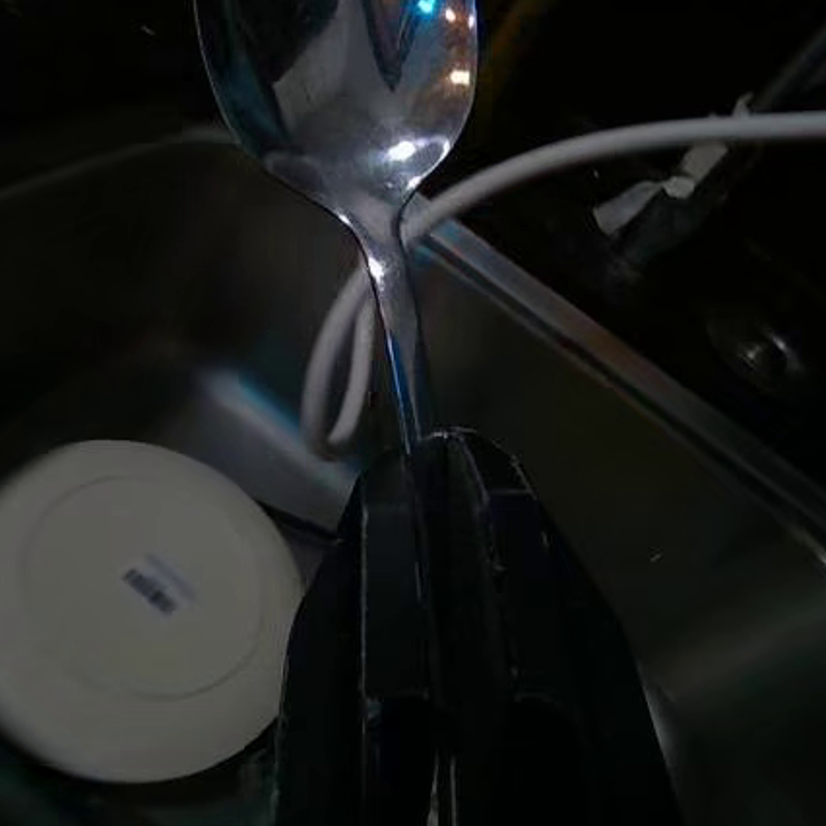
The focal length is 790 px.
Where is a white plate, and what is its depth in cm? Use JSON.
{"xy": [119, 602], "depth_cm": 43.3}
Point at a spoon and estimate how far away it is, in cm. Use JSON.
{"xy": [340, 31], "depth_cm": 13.4}
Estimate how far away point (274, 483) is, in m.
0.569
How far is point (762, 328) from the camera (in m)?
0.557
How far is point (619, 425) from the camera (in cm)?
41.9
